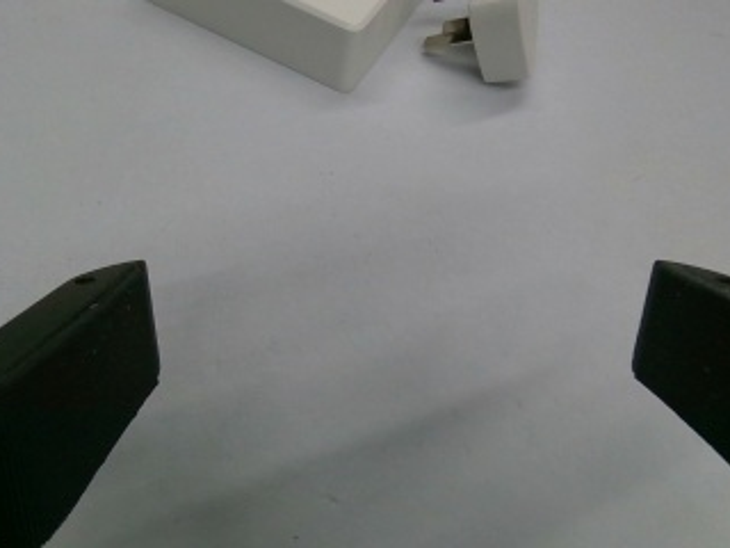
Input: What distance is the plug from the camera at in millimetres? A rough figure will do. Format: JSON
Output: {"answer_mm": 162}
Input: What is the depth value of pixel [601, 348] in millimetres? A rough figure will do. Format: JSON
Output: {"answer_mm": 137}
